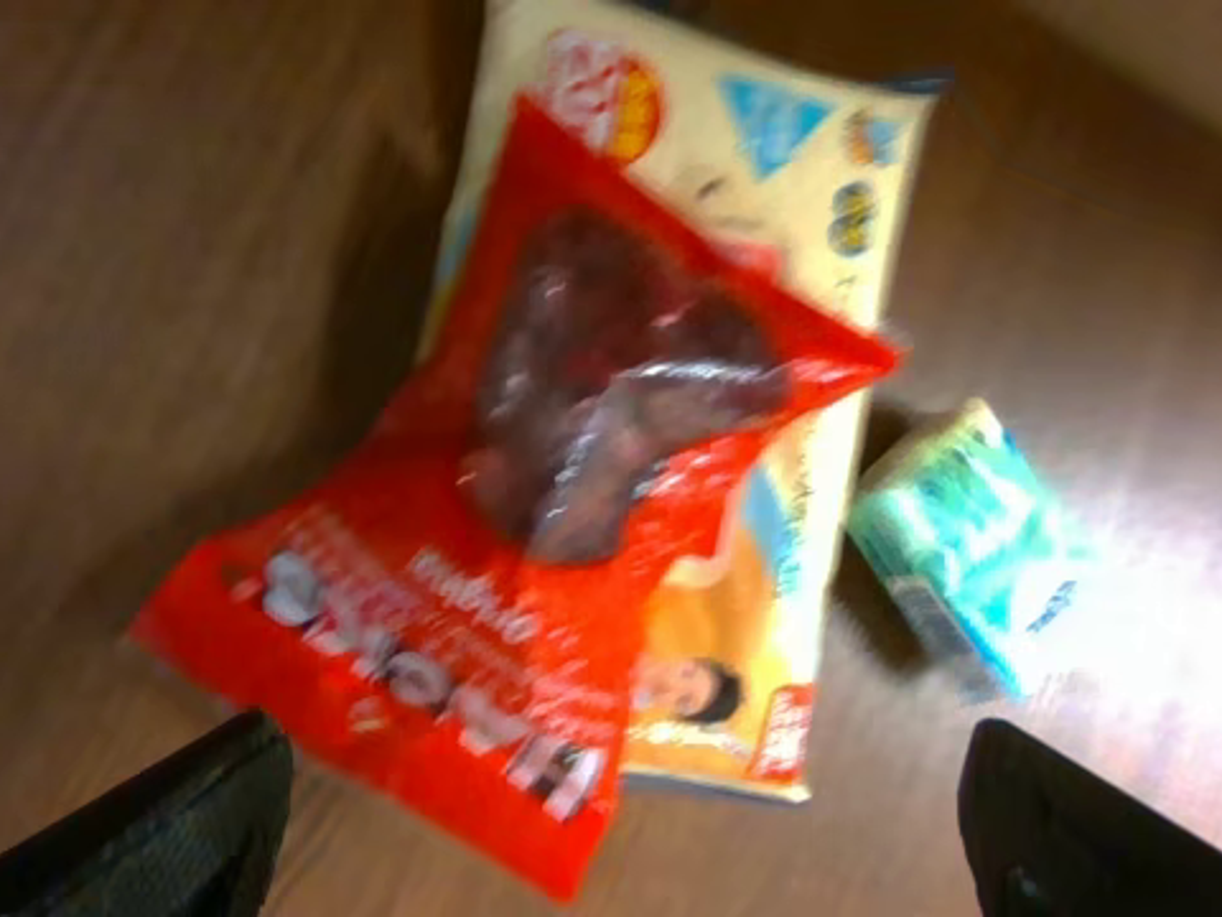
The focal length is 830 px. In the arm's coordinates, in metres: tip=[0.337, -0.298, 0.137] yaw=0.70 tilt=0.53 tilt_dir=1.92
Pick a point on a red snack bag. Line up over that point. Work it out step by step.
Red snack bag: pixel (411, 615)
Where the gripper would land: (545, 643)
Offset right in the image ~ -0.028 m
Offset up in the image ~ 0.005 m
Image right, in the arm's axes = (cos(yaw), sin(yaw)) = (cos(0.70), sin(0.70)) = (0.765, 0.644)
Image up, in the arm's axes = (-sin(yaw), cos(yaw)) = (-0.644, 0.765)
Move = offset right * image right + offset up * image up = -0.028 * (0.765, 0.644) + 0.005 * (-0.644, 0.765) = (-0.025, -0.014) m
New position = tip + move = (0.337, -0.298) + (-0.025, -0.014) = (0.312, -0.312) m
Length of the move = sqrt((-0.025)**2 + (-0.014)**2) = 0.029 m
Lined up before the move (within 0.02 m)? 0.029 >= 0.02, so no
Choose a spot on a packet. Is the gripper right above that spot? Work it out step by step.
Packet: pixel (966, 533)
Where the gripper would land: (545, 643)
Offset right in the image ~ 0.127 m
Offset up in the image ~ 0.022 m
Image right, in the arm's axes = (cos(yaw), sin(yaw)) = (cos(0.70), sin(0.70)) = (0.765, 0.644)
Image up, in the arm's axes = (-sin(yaw), cos(yaw)) = (-0.644, 0.765)
Move = offset right * image right + offset up * image up = 0.127 * (0.765, 0.644) + 0.022 * (-0.644, 0.765) = (0.083, 0.099) m
New position = tip + move = (0.337, -0.298) + (0.083, 0.099) = (0.420, -0.199) m
Length of the move = sqrt(0.083**2 + 0.099**2) = 0.129 m
Lined up (within 0.02 m)? 0.129 >= 0.02, so no
